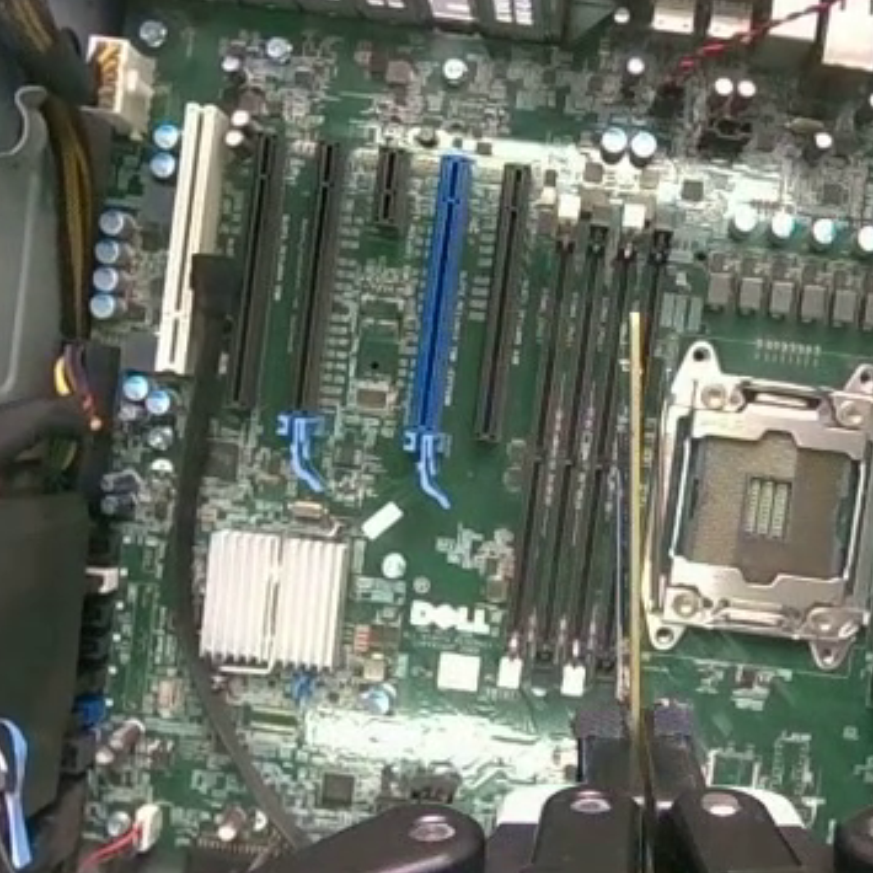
**Looking at a transparency of this image from the side where it reads correctly, is the heatsink to the right or left?
A) right B) left**
B

**Which direction, left or right, would a camera pan that heads away from the heatsink?
A) right B) left**
A

